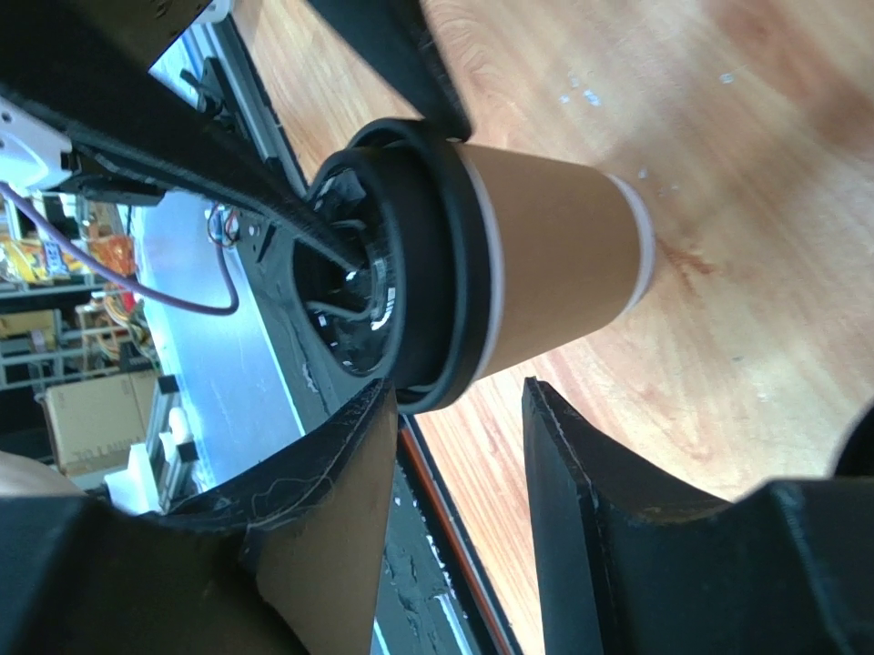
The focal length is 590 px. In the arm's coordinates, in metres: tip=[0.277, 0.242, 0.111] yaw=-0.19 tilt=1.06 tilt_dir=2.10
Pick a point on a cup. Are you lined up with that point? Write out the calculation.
Cup: at (554, 266)
Going straight down, the gripper lands at: (673, 340)
Gap right in the image ~ -0.002 m
Gap up in the image ~ 0.030 m
Image right, in the arm's axes = (cos(yaw), sin(yaw)) = (cos(-0.19), sin(-0.19)) = (0.982, -0.189)
Image up, in the arm's axes = (-sin(yaw), cos(yaw)) = (0.189, 0.982)
Move = gap right * image right + gap up * image up = -0.002 * (0.982, -0.189) + 0.030 * (0.189, 0.982) = (0.004, 0.030) m
New position = tip + move = (0.277, 0.242) + (0.004, 0.030) = (0.281, 0.272) m
Distance to move = sqrt(0.004**2 + 0.030**2) = 0.030 m
Lined up (within 0.02 m)? 0.030 >= 0.02, so no
